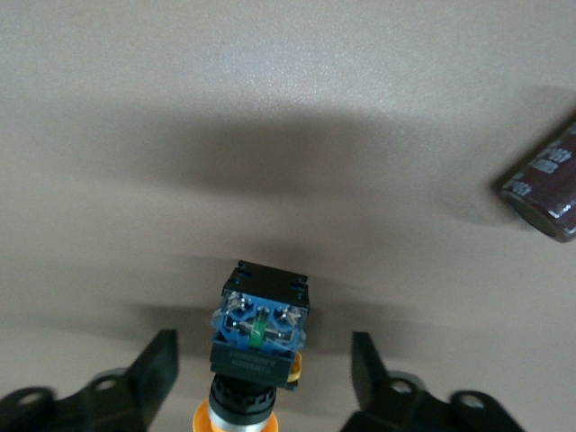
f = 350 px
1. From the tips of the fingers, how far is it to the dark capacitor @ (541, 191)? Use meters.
About 0.128 m.
